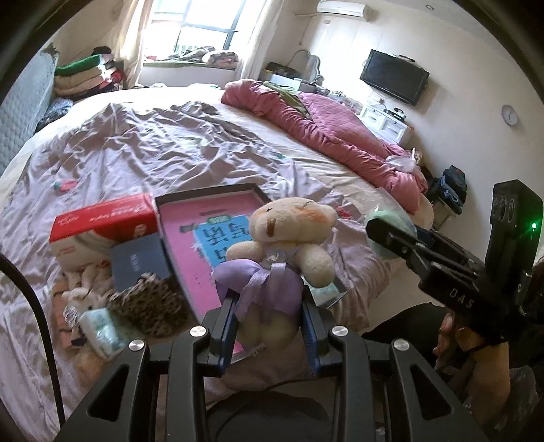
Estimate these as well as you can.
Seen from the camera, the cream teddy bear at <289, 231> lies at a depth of 12 cm.
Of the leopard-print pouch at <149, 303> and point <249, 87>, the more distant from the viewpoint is point <249, 87>.
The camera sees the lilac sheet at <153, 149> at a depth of 51 cm.
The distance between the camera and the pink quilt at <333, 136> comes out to 81 cm.
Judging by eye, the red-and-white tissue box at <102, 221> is 21 cm from the camera.
